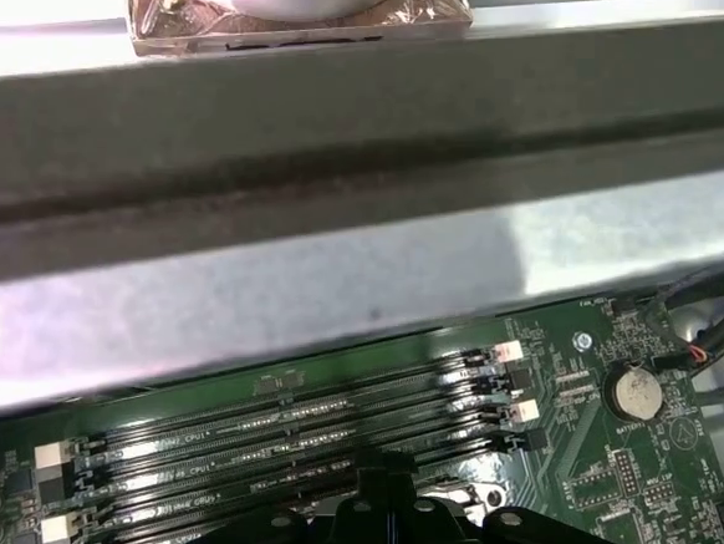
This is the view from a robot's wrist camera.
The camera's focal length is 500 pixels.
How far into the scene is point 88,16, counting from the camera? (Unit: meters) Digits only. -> 0.216
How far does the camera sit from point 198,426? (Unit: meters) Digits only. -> 0.163
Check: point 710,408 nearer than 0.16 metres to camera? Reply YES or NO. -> NO
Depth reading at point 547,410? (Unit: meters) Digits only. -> 0.188
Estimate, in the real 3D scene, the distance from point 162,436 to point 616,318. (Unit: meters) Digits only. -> 0.179
